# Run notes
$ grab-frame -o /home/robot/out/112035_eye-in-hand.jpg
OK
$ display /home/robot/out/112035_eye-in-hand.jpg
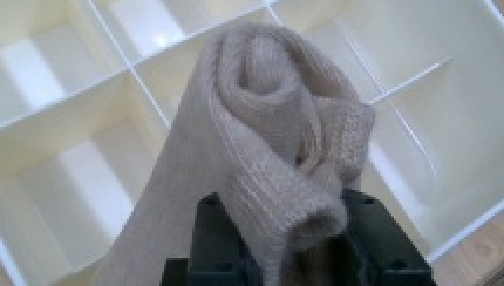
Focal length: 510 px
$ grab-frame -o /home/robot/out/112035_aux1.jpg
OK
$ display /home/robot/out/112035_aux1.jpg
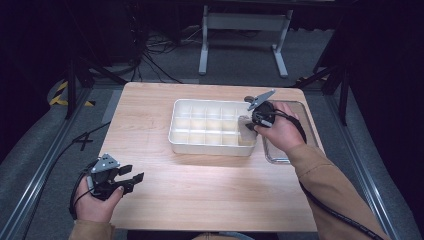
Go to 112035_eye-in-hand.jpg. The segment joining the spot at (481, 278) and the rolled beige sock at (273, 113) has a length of 21.2 centimetres.
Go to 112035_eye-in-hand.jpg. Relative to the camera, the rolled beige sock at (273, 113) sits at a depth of 8.5 centimetres.
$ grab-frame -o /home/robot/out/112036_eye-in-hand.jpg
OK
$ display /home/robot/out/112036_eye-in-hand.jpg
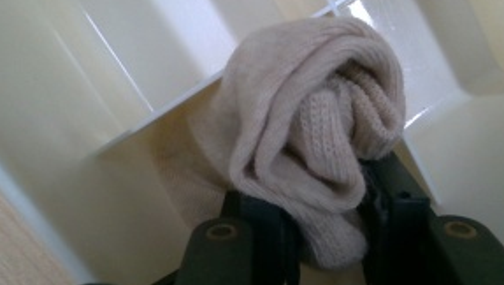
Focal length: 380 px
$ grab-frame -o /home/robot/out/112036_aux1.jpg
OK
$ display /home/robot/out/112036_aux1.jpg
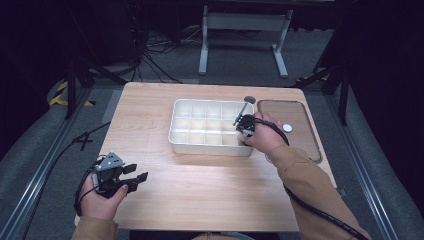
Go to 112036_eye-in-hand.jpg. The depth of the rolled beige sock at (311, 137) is 7.5 centimetres.
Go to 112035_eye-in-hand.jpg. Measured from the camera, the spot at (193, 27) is 26.0 centimetres away.
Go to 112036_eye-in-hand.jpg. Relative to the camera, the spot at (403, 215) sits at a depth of 6.8 centimetres.
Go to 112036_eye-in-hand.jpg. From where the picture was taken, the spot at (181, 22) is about 13.1 centimetres away.
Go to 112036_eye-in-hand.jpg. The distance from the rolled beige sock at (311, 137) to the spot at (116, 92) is 8.3 centimetres.
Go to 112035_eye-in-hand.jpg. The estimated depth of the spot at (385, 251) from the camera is 7.5 centimetres.
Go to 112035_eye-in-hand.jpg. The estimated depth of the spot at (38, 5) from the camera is 22.5 centimetres.
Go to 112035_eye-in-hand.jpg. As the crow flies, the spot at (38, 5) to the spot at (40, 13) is 0.5 centimetres.
